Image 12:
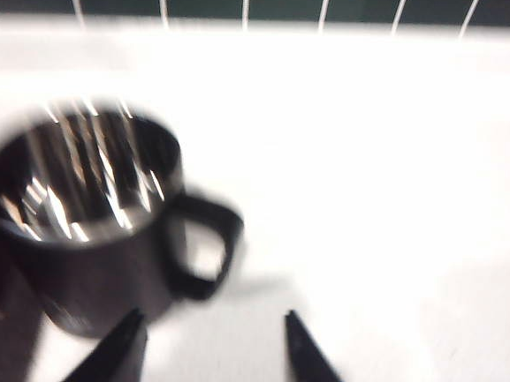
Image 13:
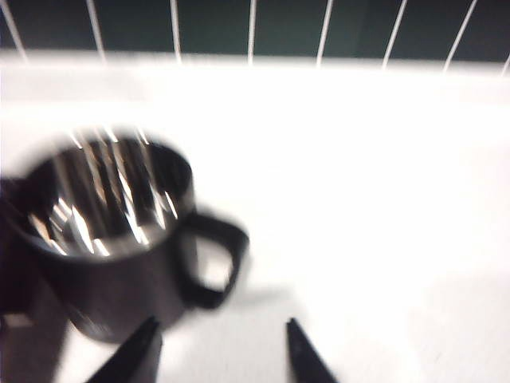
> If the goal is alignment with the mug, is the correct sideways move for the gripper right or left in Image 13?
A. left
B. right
A
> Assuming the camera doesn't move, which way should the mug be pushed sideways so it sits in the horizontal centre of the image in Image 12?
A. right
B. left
A
